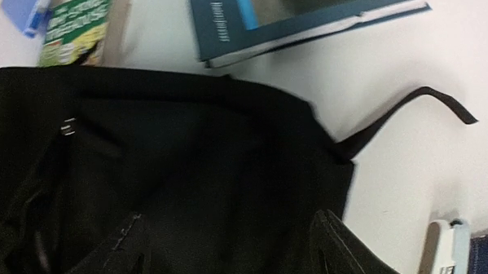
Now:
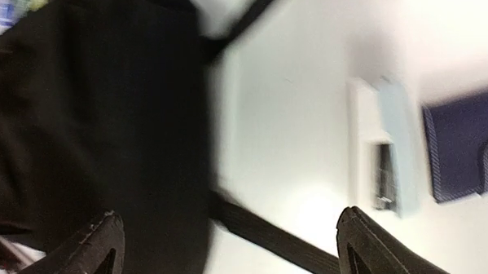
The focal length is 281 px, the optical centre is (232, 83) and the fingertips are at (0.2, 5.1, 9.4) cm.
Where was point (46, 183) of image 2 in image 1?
out of view
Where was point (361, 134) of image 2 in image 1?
[438, 263]
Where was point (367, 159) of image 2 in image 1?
out of view
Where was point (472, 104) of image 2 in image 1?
out of view
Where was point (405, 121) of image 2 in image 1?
[466, 253]
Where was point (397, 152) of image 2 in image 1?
out of view
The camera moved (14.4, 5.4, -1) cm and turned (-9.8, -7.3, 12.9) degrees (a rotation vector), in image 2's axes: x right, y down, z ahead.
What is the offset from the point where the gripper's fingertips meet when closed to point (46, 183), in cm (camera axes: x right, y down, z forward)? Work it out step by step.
In image 1: out of view, so can't triangulate
Depth ≈ 18.4 cm
Right of the camera ≈ -15.2 cm
Down from the camera ≈ 8.1 cm
Offset = (right, down, depth) - fingertips = (-15.2, 8.1, 18.4) - (0.2, 5.1, 9.4) = (-15.4, 3.0, 9.0) cm
Between the fingers? no
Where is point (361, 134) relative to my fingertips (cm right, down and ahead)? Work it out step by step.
In image 1: (438, 263)
Lens distortion: too large to triangulate
Depth ≈ 17.0 cm
Right of the camera ≈ 8.5 cm
Down from the camera ≈ 3.4 cm
Offset = (right, down, depth) - fingertips = (8.5, 3.4, 17.0) - (0.2, 5.1, 9.4) = (8.3, -1.7, 7.6) cm
Between the fingers? no
